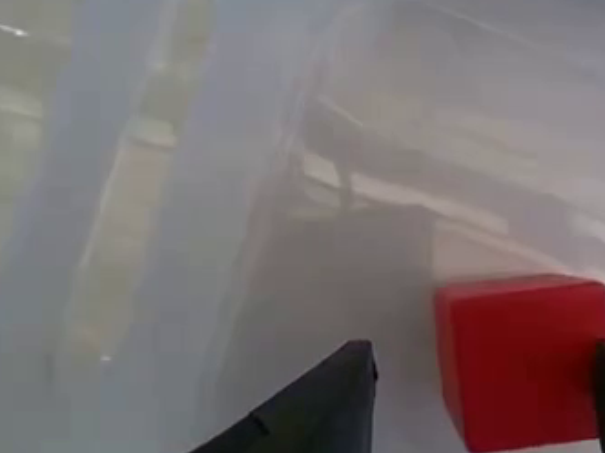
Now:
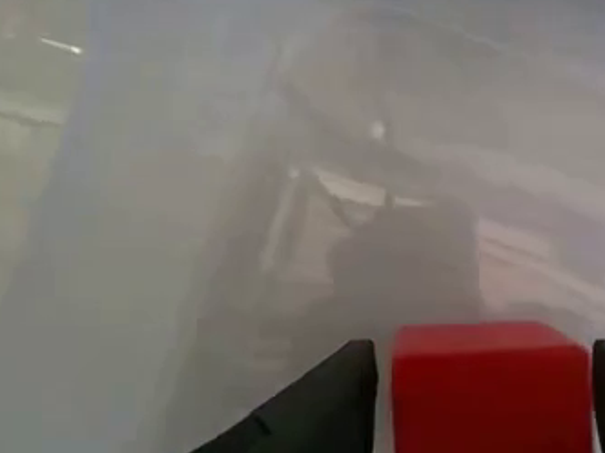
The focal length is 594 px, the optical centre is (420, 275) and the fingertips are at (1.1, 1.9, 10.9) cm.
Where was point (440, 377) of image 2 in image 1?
[487, 314]
